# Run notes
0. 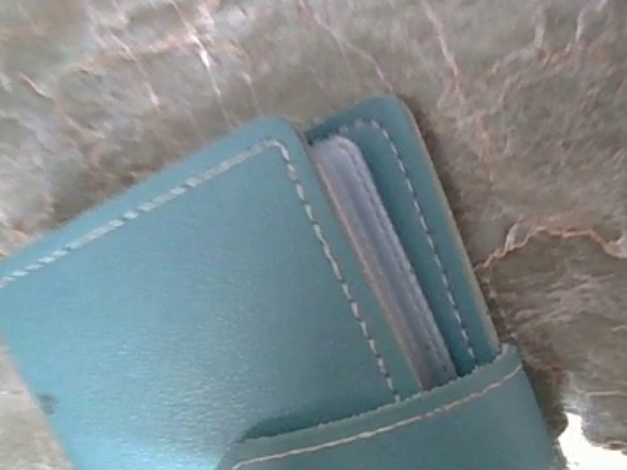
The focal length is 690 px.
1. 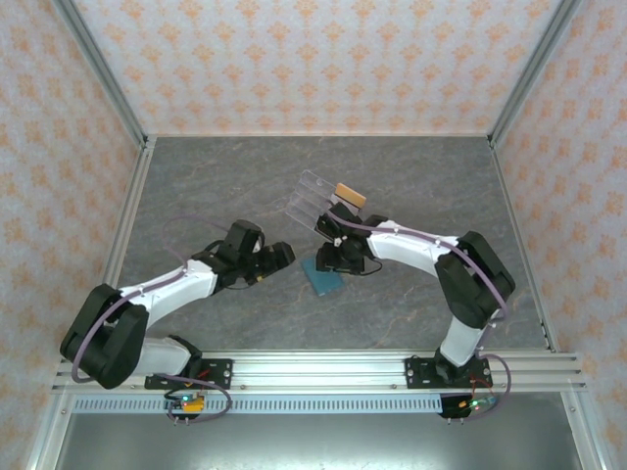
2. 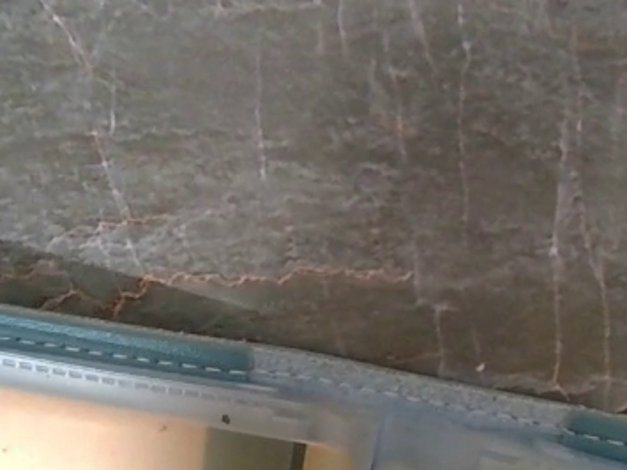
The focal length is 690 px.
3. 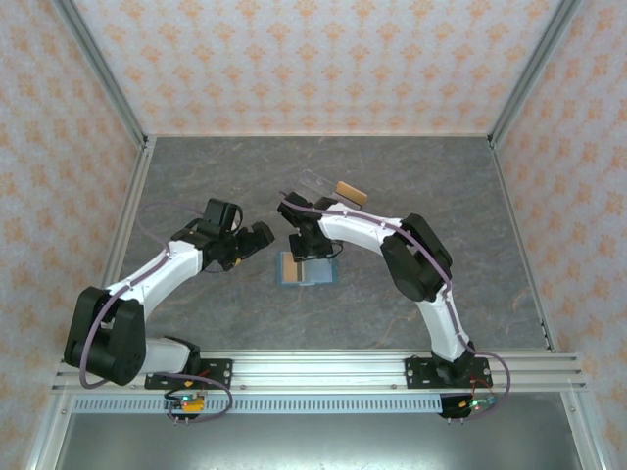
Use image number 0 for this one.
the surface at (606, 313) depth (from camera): 9.8 cm
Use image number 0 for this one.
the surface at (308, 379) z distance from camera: 9.9 cm
